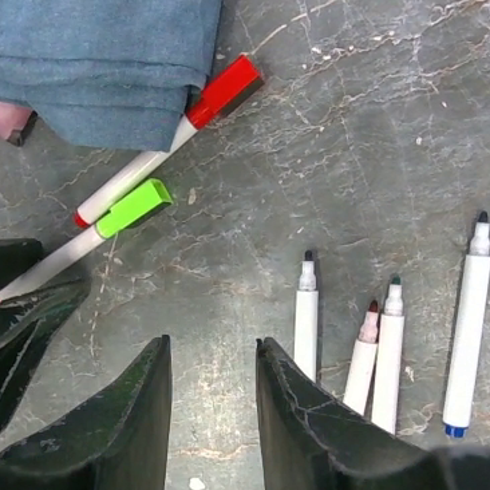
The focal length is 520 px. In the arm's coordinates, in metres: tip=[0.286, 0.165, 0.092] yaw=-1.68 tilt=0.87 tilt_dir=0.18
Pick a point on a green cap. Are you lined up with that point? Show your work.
Green cap: at (149, 197)
Spot straight below the gripper: (273, 322)
Offset right in the image ≈ -0.051 m
Offset up in the image ≈ 0.054 m
Image right, in the arm's axes = (cos(yaw), sin(yaw)) = (cos(-1.68), sin(-1.68)) = (-0.109, -0.994)
Image up, in the arm's axes = (-sin(yaw), cos(yaw)) = (0.994, -0.109)
Move = offset right × image right + offset up × image up = -0.051 × (-0.109, -0.994) + 0.054 × (0.994, -0.109) = (0.059, 0.045) m
New position = tip + move = (0.286, 0.165) + (0.059, 0.045) = (0.345, 0.210) m
Length of the move = √(0.059² + 0.045²) = 0.074 m
Lined up (within 0.02 m)? 0.074 ≥ 0.02, so no
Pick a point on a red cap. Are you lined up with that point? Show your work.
Red cap: at (238, 79)
Spot straight below the gripper: (273, 322)
Offset right in the image ≈ -0.011 m
Offset up in the image ≈ 0.099 m
Image right, in the arm's axes = (cos(yaw), sin(yaw)) = (cos(-1.68), sin(-1.68)) = (-0.109, -0.994)
Image up, in the arm's axes = (-sin(yaw), cos(yaw)) = (0.994, -0.109)
Move = offset right × image right + offset up × image up = -0.011 × (-0.109, -0.994) + 0.099 × (0.994, -0.109) = (0.100, 0.000) m
New position = tip + move = (0.286, 0.165) + (0.100, 0.000) = (0.386, 0.165) m
Length of the move = √(0.100² + 0.000²) = 0.100 m
Lined up (within 0.02 m)? 0.100 ≥ 0.02, so no
